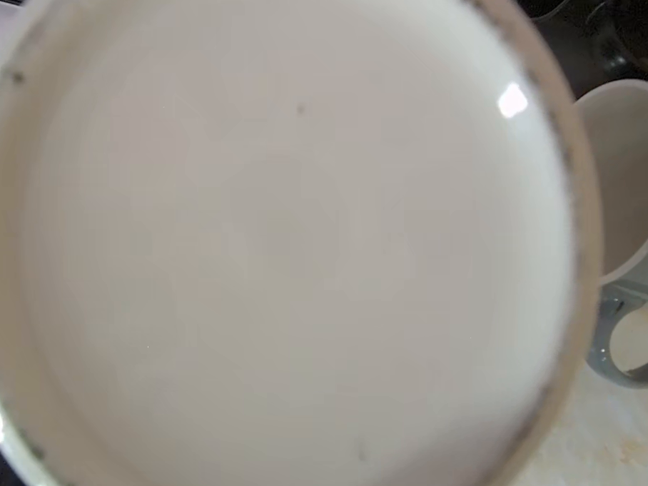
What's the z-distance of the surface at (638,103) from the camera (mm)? 211 mm.
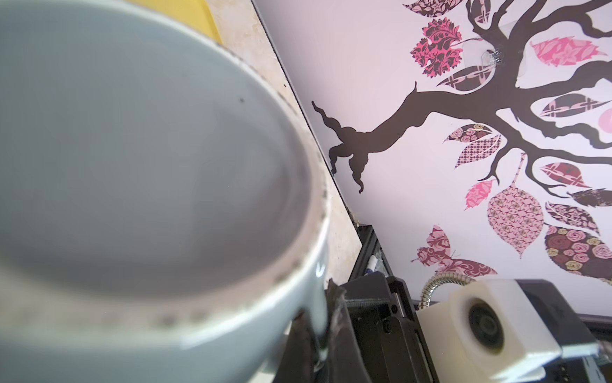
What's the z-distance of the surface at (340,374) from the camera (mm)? 63 mm.
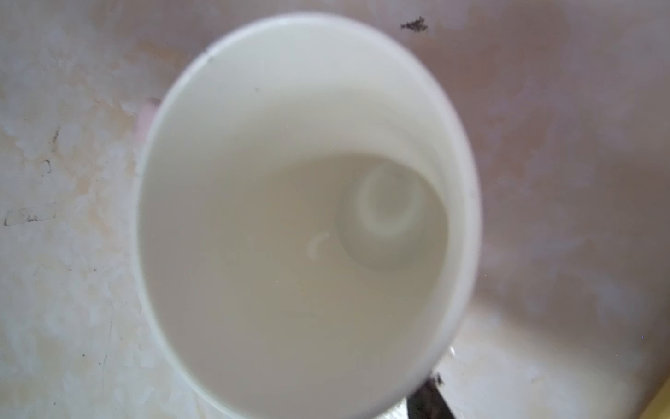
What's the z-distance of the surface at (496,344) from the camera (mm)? 137 mm.
